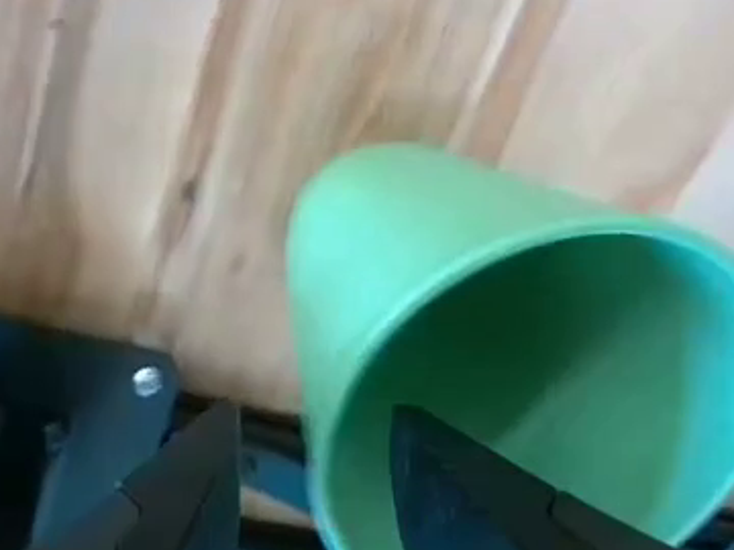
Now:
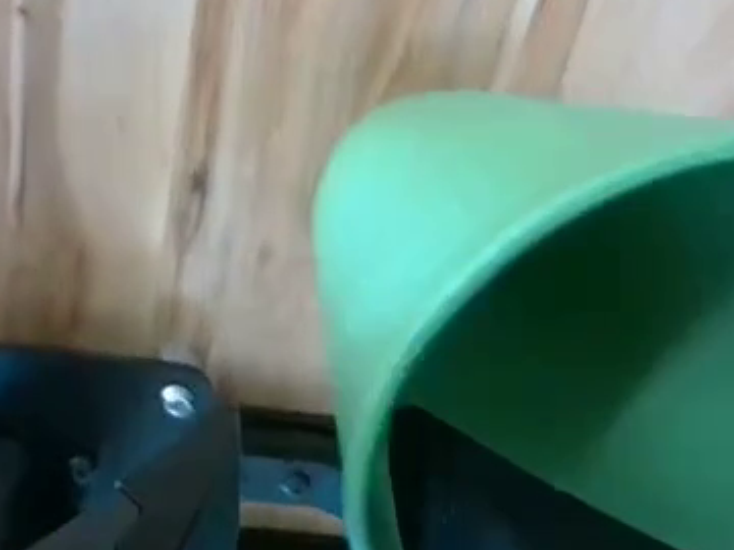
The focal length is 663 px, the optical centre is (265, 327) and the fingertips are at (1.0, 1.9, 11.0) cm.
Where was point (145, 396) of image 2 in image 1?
[119, 375]
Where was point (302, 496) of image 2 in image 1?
[248, 478]
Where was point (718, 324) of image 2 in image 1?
[598, 361]
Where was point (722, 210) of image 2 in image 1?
[604, 271]
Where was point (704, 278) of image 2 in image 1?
[588, 323]
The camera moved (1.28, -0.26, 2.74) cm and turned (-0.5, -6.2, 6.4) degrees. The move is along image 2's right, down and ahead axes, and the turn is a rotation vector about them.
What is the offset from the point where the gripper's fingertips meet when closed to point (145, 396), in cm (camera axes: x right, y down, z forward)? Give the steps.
Match in image 1: (119, 375)
Lens distortion: small
With the camera's turn undone = (119, 375) rotated by (0.5, 6.2, -6.4) degrees = (198, 380)
Parallax in x = 198 − 145 = 53 px
Pixels from centre = 198 − 265 = -67 px
Depth = (focal length × move right − pixels from centre × move ahead) ÷ parallax = (663 × 1.28 − (-67) × 2.74) ÷ 53 = (848.64 − (-183.58)) ÷ 53 = 1032.22 ÷ 53 = 19.5 cm
Right of the camera = (x − centre x) × depth ÷ focal length = (145 − 265) × 19.5 ÷ 663 = -3.5 cm
Down from the camera = (y − centre y) × depth ÷ focal length = (396 − 327) × 19.5 ÷ 663 = 2.0 cm
From the fingertips = (right, down, depth) − fingertips = (-3.5, 2.0, 19.5) − (1.0, 1.9, 11.0) = (-4.5, 0.1, 8.5) cm
Between the fingers? no
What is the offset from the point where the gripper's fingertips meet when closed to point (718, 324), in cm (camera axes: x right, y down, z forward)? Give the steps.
Match in image 1: (598, 361)
Lens distortion: small, but the shift is too small to rely on once the turn is undone
Depth ≈ 12.1 cm
Right of the camera = (x − centre x) × depth ÷ focal length = (718 − 265) × 12.1 ÷ 663 = 8.3 cm
Down from the camera = (y − centre y) × depth ÷ focal length = (324 − 327) × 12.1 ÷ 663 = -0.1 cm
From the fingertips = (right, down, depth) − fingertips = (8.3, -0.1, 12.1) − (1.0, 1.9, 11.0) = (7.3, -2.0, 1.1) cm
Between the fingers? no
